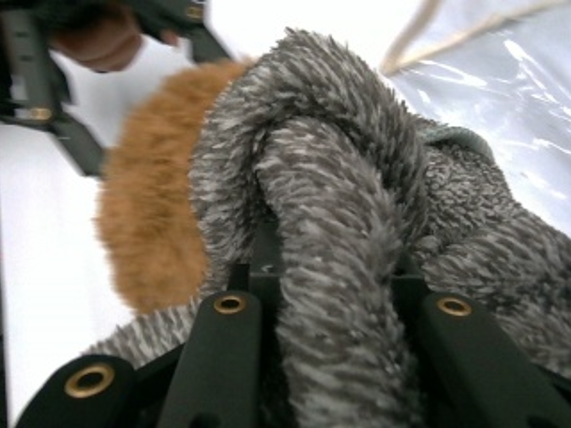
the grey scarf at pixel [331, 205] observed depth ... 80 millimetres
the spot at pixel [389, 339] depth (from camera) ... 68 millimetres
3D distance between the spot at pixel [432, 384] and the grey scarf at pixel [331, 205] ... 37 millimetres
